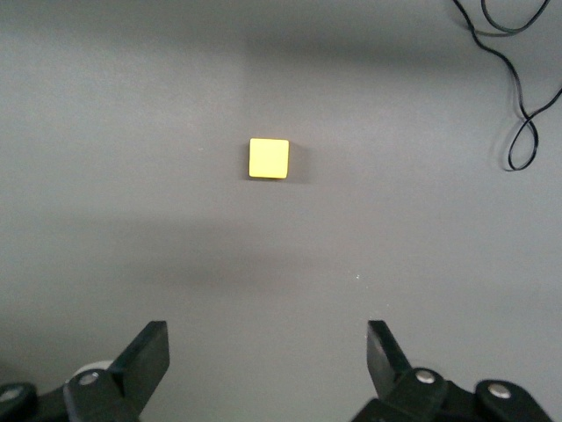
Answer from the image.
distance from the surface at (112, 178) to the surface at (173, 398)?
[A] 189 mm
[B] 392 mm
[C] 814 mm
B
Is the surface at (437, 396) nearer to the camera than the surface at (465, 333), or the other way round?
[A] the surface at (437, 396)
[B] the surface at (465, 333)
A
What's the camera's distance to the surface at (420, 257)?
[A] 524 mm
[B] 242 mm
A
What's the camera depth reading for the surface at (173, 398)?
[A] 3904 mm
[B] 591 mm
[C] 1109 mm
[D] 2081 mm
B
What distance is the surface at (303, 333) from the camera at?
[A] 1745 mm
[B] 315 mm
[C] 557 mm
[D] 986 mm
C
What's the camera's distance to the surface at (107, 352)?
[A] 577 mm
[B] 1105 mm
A
